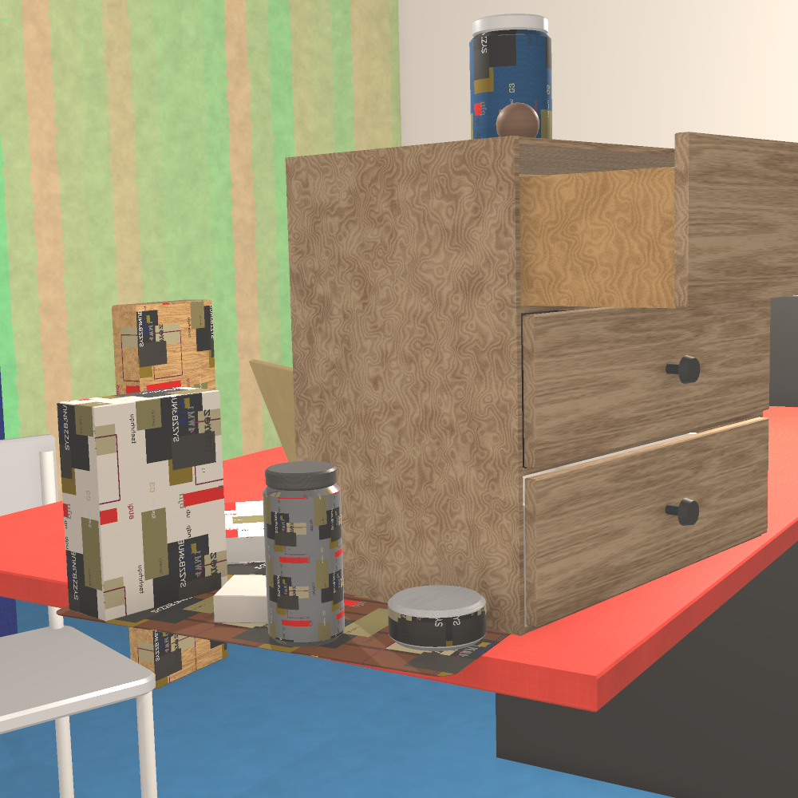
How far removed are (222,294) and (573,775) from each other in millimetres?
2802

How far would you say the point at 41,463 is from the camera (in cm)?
240.8

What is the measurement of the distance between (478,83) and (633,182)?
11.97 inches

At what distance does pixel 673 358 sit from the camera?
1198 mm

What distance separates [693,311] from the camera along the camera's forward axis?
1.220 meters

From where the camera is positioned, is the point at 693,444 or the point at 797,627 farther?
the point at 797,627

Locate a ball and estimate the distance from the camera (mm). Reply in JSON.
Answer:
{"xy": [518, 121], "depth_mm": 1104}

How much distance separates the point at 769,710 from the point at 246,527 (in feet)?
5.137

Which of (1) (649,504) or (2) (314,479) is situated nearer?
(2) (314,479)

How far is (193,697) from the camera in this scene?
10.909ft

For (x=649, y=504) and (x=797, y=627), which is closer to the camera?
(x=649, y=504)

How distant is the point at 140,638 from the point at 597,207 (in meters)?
2.698

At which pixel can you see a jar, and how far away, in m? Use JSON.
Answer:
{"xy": [510, 70], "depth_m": 1.178}

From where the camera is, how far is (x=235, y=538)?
1322mm

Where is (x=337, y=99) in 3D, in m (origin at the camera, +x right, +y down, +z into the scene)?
(-0.264, -1.294, 5.281)

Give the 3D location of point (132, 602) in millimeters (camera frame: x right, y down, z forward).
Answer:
(-250, 191, 1151)

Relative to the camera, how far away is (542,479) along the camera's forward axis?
1048 millimetres

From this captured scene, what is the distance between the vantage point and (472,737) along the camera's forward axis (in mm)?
3006

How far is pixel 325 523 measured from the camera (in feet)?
3.392
